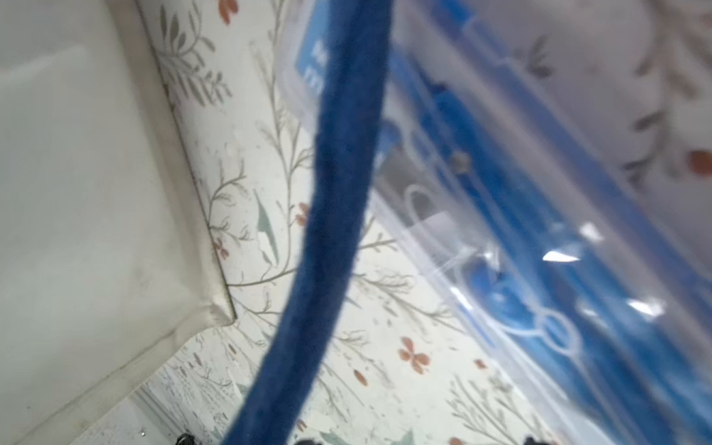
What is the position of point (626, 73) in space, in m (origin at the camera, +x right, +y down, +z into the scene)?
(0.052, -0.027, 0.078)

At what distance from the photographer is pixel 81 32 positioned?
0.191 metres

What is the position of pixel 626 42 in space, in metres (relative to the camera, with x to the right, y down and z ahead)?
(0.051, -0.032, 0.076)

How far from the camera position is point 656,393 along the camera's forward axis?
0.301ft

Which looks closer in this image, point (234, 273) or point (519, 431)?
point (519, 431)

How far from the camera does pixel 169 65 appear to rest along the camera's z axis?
0.210 meters

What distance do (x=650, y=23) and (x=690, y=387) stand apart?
0.235 ft

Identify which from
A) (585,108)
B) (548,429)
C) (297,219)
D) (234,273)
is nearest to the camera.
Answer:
(585,108)

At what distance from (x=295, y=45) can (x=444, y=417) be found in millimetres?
133

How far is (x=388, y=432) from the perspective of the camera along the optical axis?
7.77 inches

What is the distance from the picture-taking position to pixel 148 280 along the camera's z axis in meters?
0.236

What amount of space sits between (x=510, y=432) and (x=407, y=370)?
44 millimetres

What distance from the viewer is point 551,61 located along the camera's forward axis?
8.7cm

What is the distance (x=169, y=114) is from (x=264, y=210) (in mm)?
69

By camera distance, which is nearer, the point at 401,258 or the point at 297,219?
the point at 401,258

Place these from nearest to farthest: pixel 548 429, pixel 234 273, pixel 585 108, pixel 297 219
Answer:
pixel 585 108, pixel 548 429, pixel 297 219, pixel 234 273

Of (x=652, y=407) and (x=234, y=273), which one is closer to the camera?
(x=652, y=407)

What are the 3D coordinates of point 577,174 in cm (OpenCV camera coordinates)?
(4.9, -1.0, 9.0)

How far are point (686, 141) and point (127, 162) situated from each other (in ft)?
0.705

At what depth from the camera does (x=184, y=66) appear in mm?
201

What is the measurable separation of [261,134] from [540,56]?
116mm

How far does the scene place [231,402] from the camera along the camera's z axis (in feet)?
1.137

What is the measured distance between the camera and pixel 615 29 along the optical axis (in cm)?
7.6
